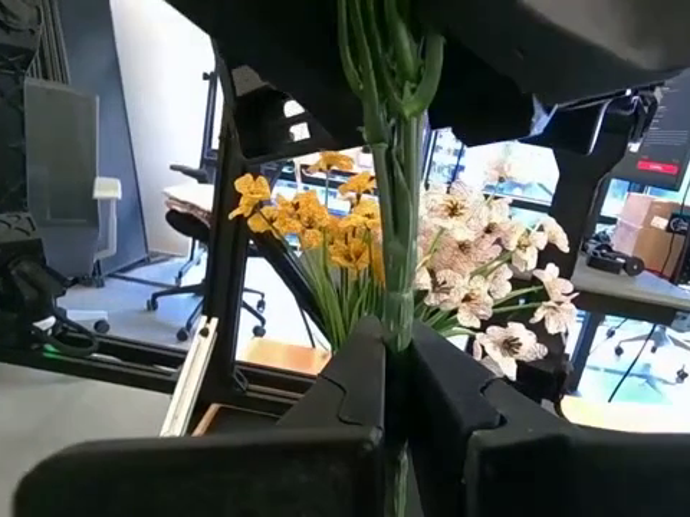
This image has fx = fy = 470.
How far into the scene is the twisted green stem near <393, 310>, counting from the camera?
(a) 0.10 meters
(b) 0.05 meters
(a) 0.10 meters
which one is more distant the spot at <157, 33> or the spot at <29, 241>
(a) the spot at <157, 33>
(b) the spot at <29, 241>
(a) the spot at <157, 33>
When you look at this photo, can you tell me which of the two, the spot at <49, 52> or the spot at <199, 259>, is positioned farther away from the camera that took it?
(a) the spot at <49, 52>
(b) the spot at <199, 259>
(b) the spot at <199, 259>
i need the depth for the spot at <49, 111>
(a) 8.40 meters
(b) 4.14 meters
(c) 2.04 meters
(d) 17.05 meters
(c) 2.04 meters
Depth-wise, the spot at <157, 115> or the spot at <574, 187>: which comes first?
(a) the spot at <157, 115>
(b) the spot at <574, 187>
(b) the spot at <574, 187>
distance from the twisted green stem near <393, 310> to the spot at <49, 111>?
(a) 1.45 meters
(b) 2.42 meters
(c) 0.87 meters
(b) 2.42 meters
